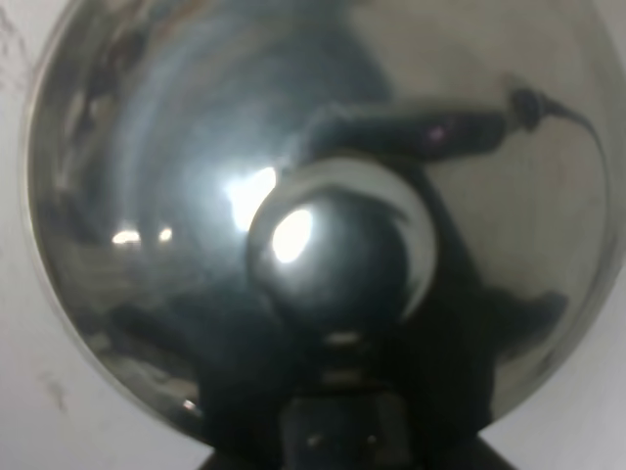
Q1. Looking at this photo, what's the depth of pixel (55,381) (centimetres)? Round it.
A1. Close to 21 centimetres.

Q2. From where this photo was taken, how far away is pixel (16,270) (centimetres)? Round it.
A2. Looks like 19 centimetres.

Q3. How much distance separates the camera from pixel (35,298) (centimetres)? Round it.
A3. About 19 centimetres.

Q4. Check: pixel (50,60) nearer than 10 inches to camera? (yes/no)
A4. yes

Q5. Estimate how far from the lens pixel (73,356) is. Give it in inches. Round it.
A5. The camera is 8 inches from pixel (73,356).

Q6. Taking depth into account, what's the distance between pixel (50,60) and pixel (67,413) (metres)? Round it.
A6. Around 0.12 metres, point to point.

